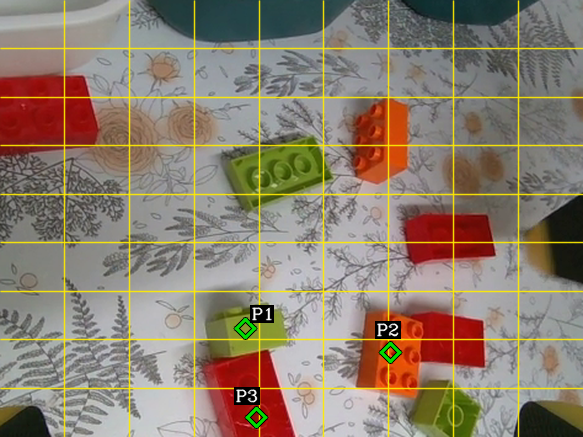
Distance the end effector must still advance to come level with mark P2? 6.4in
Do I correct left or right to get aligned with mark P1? left
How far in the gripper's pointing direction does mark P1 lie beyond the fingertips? 5.1in
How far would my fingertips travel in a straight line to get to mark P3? 6.1in
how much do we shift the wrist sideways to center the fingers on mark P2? right by 2.7in
